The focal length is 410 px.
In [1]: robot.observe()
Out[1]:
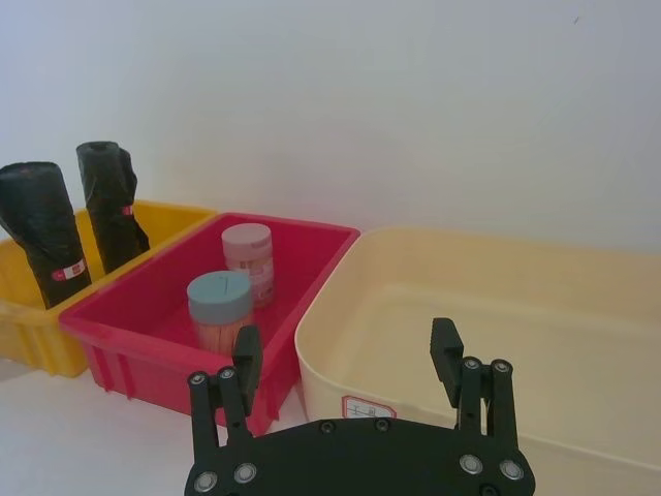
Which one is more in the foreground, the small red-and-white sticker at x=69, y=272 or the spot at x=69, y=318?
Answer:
The spot at x=69, y=318
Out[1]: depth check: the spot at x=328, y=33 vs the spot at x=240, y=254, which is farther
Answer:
The spot at x=328, y=33
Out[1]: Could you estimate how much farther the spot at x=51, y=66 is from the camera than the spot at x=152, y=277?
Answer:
~0.195 m
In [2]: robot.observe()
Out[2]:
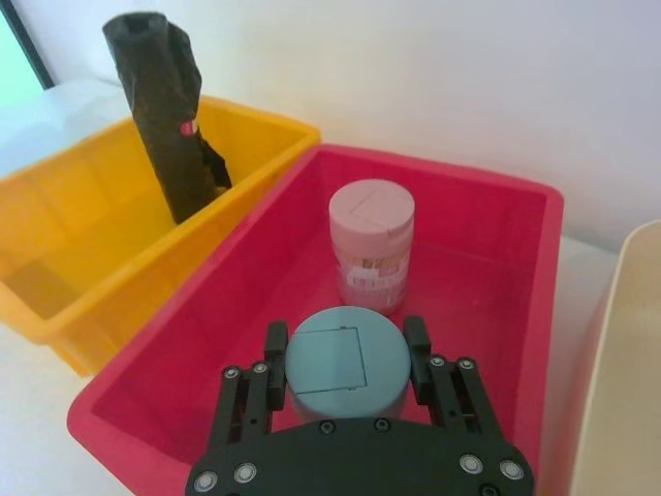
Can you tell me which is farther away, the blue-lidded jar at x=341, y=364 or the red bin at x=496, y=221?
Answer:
The red bin
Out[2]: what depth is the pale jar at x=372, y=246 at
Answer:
~0.216 m
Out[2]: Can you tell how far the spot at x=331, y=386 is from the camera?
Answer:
~0.149 m
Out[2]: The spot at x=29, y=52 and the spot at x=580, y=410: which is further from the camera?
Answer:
The spot at x=29, y=52
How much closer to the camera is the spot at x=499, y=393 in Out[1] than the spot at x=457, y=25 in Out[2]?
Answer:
0.148 m
